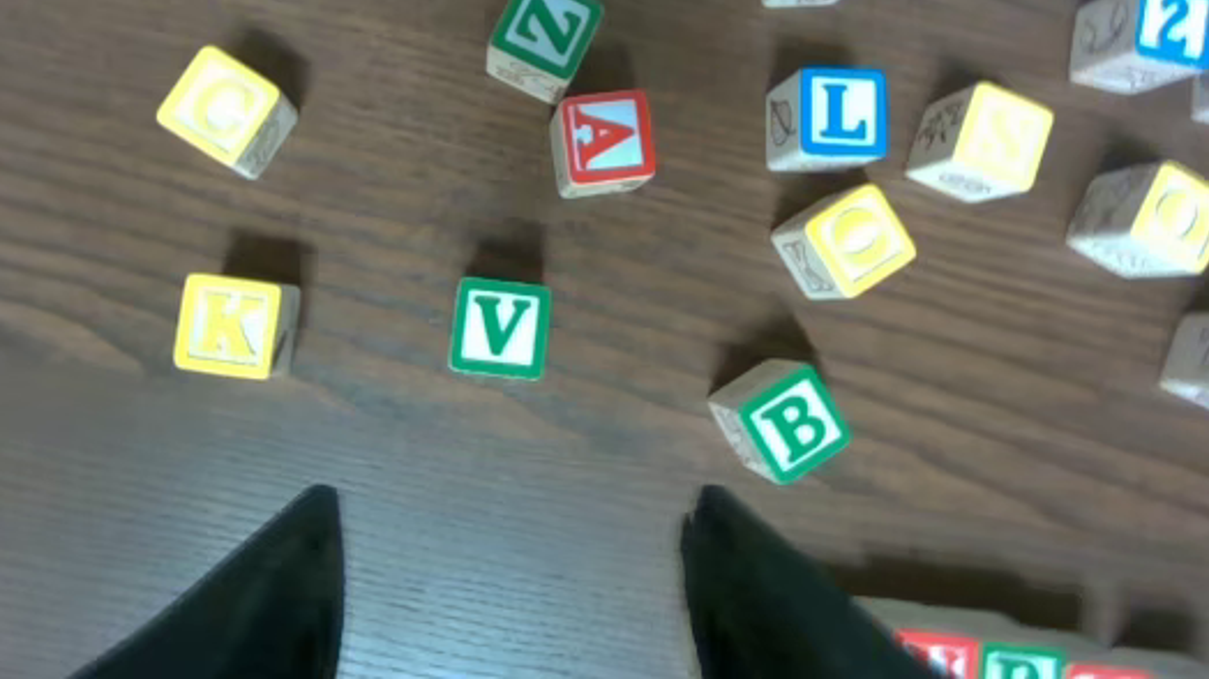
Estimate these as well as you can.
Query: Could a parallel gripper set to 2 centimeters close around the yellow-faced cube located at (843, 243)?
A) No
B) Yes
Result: A
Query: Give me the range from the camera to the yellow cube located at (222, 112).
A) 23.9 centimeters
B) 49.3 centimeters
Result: A
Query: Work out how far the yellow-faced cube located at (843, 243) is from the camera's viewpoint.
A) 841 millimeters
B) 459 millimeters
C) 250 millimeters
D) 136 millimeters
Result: C
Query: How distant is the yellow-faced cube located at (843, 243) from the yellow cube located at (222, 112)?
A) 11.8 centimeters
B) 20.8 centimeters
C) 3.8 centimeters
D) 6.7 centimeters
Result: B
